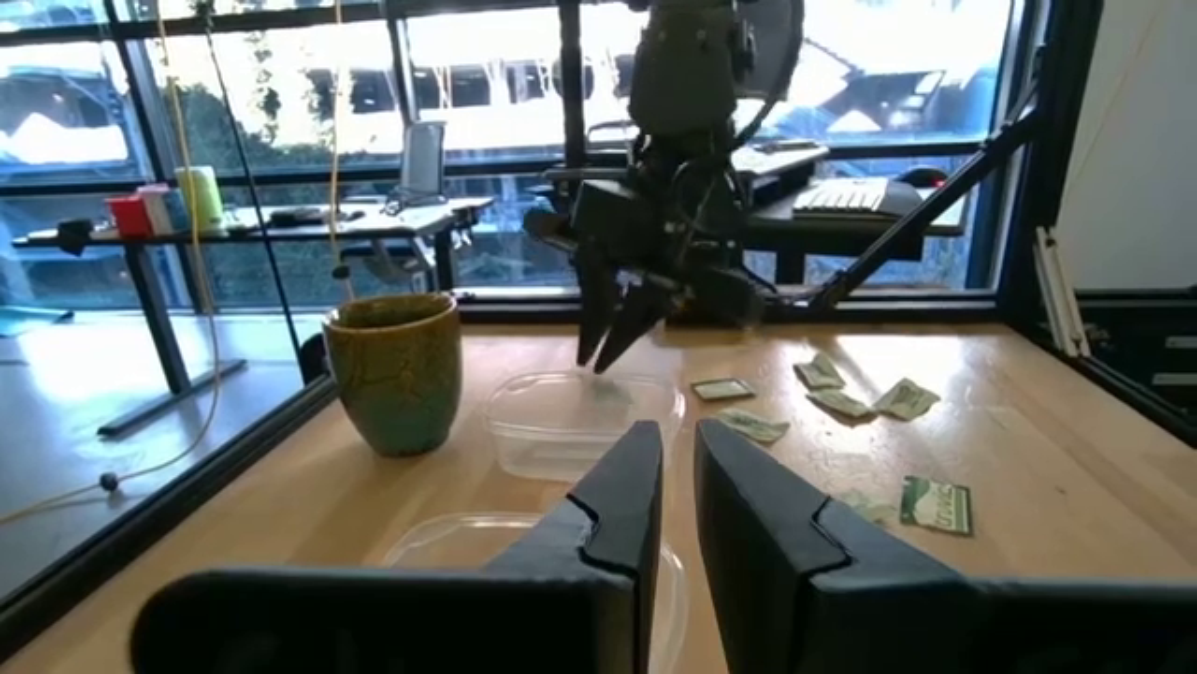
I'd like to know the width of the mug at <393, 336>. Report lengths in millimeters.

90 mm

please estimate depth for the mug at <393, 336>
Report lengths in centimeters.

43.0 cm

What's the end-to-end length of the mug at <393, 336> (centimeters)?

13.2 cm

